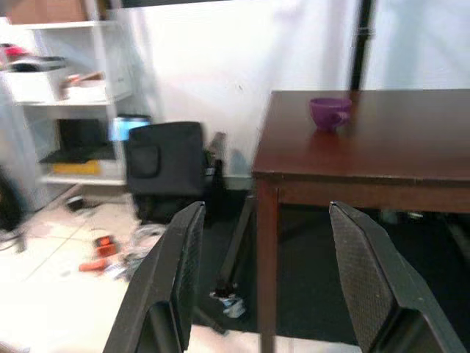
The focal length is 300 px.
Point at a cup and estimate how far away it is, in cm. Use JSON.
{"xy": [328, 112], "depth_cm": 62.0}
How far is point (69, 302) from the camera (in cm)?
101.6
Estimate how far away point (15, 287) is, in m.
1.087
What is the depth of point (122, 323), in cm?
6.5
